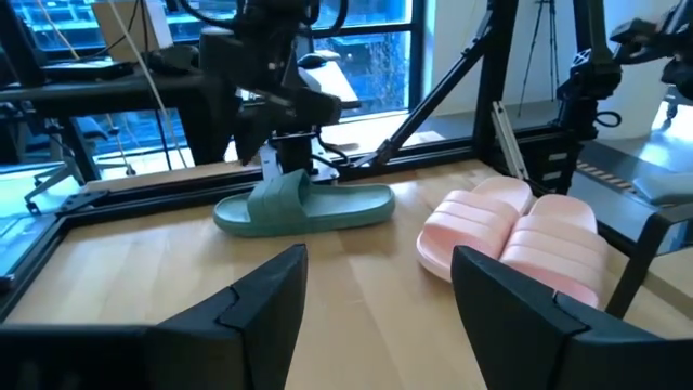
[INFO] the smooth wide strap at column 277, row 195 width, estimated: 91 mm
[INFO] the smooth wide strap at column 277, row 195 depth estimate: 483 mm
